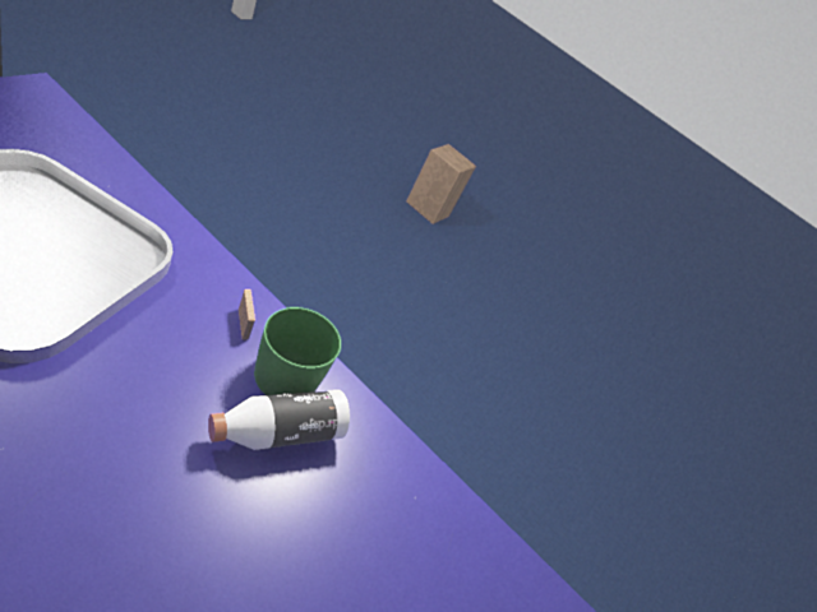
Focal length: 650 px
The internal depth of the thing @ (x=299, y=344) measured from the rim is 77 mm.
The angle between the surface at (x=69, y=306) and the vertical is 90 degrees.
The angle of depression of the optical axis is 40 degrees.
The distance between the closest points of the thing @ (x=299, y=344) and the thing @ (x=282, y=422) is 7 mm.
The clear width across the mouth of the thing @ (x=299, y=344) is 89 mm.
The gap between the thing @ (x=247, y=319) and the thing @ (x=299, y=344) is 26 mm.
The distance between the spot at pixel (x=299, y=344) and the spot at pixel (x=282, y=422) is 149 mm.
